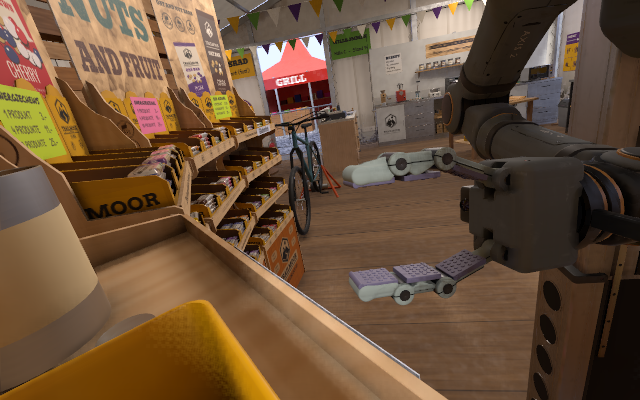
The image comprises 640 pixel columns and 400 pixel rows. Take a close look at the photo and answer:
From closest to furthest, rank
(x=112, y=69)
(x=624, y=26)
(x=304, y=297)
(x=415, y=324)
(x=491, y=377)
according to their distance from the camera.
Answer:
(x=304, y=297) < (x=624, y=26) < (x=112, y=69) < (x=491, y=377) < (x=415, y=324)

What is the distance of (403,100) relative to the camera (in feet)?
21.209

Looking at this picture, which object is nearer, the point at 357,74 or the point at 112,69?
the point at 112,69

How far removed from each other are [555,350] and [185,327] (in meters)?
0.765

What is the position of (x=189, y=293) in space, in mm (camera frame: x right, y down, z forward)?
(-116, 83, 260)

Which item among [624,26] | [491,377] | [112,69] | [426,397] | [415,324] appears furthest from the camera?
[415,324]

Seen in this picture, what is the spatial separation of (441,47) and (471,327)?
21.117 ft

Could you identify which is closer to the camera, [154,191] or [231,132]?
[154,191]

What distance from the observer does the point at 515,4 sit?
321 mm

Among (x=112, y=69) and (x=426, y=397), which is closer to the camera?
(x=426, y=397)

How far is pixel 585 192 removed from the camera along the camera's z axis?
0.196 metres

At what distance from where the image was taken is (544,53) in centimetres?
610.8

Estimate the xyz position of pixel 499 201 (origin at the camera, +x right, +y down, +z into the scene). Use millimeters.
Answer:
(124, 1, 202)

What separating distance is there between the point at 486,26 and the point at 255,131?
4.810 feet

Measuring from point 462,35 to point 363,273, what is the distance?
7566 mm

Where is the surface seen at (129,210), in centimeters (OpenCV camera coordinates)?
(-27.7, 1.5, 42.4)

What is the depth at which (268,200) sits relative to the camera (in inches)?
71.23

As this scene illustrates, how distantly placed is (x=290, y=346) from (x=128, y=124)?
3.203ft

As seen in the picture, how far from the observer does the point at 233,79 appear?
7233 mm

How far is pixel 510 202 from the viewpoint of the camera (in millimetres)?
194

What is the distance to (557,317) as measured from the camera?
22.94 inches

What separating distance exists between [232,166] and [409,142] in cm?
566.0

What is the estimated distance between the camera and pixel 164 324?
0.123 m
